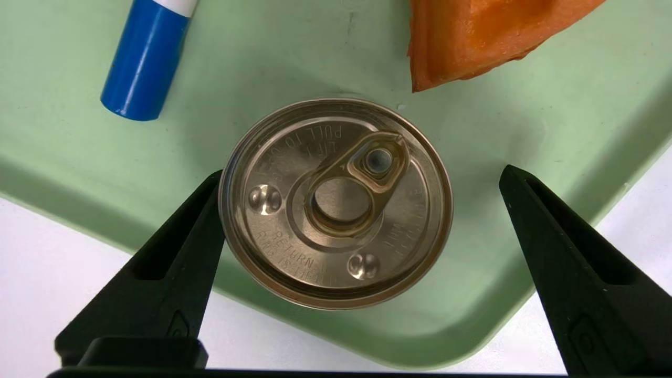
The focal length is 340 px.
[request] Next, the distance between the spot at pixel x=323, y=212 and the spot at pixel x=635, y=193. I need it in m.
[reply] 0.122m
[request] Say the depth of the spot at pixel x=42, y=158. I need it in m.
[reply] 0.135m
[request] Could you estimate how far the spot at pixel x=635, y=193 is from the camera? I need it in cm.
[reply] 12.9cm
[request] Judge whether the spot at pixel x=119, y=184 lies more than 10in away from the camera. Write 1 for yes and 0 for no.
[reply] 0
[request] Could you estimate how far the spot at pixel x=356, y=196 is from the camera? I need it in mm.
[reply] 98mm
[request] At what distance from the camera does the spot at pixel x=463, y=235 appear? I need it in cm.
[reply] 13.7cm
